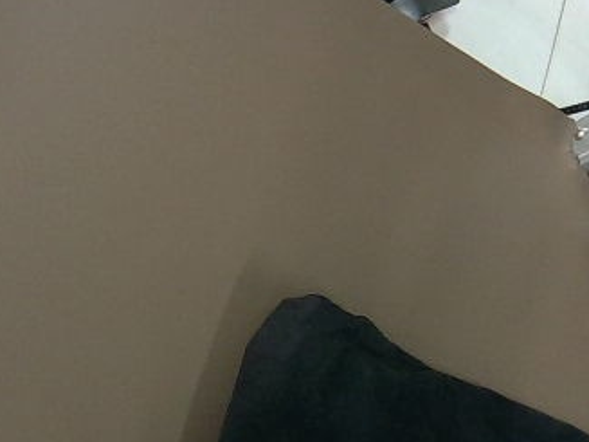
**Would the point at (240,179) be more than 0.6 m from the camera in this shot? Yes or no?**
no

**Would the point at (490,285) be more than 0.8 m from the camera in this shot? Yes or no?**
no

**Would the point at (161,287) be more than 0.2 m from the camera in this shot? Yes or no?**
yes

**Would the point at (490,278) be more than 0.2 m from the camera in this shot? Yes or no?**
yes

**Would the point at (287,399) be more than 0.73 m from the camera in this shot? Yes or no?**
no

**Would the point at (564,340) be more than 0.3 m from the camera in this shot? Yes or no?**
yes

